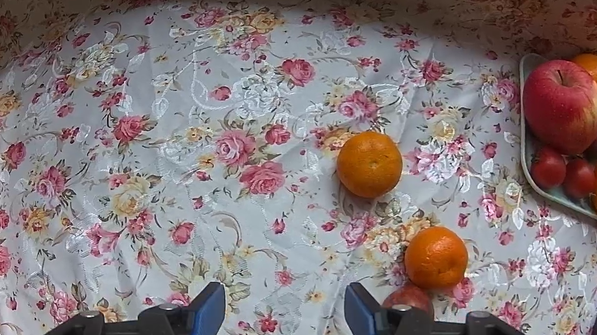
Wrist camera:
the plate at (529, 143) distance from viewpoint	26 cm.
the mandarin at (368, 158) aperture needed	4 cm.
distance from camera to the red apple at (563, 106)	20 cm.
closer: the floral cloth or the mandarin at (368, 158)	The mandarin.
d(the floral cloth at (134, 85), the red apple at (563, 106))	33 cm.
